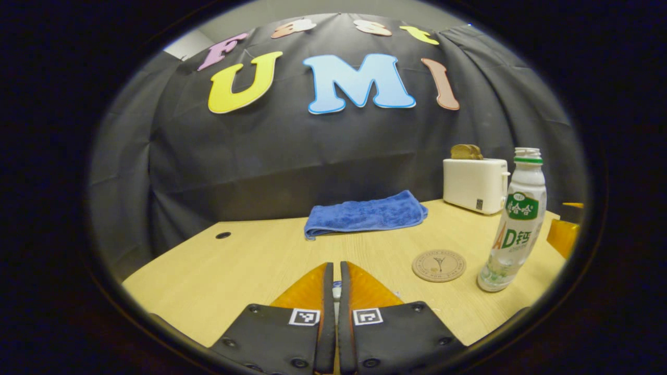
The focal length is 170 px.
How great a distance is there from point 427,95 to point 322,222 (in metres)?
0.667

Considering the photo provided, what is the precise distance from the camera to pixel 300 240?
1.343 feet

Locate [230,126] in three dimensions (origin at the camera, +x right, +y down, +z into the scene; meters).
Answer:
(-0.399, -0.276, 0.499)

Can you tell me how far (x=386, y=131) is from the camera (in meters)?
0.519

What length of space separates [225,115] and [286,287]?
67.6cm

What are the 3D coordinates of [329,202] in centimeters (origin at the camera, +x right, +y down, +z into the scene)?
(-1.7, 5.3, 57.3)

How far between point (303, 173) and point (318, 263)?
13.69 inches

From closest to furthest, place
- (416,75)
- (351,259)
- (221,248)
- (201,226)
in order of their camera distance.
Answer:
(351,259) → (221,248) → (416,75) → (201,226)

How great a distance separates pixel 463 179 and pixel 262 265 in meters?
0.608

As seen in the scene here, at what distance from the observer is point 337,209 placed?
52.2cm

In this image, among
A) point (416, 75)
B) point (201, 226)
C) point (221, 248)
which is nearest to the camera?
point (221, 248)

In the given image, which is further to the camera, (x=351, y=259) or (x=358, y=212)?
(x=358, y=212)

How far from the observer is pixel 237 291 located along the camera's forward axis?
8.02 inches

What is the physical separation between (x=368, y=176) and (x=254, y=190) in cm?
41.5

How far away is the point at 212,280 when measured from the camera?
218 millimetres

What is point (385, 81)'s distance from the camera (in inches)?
18.66

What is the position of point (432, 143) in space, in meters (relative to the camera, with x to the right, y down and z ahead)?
(0.370, -0.197, 0.520)

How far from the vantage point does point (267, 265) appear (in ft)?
0.978

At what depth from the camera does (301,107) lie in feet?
1.672

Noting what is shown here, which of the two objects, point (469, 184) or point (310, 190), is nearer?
point (469, 184)

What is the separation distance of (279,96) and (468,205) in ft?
2.564

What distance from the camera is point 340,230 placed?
42.1 centimetres

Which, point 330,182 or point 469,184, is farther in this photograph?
point 330,182
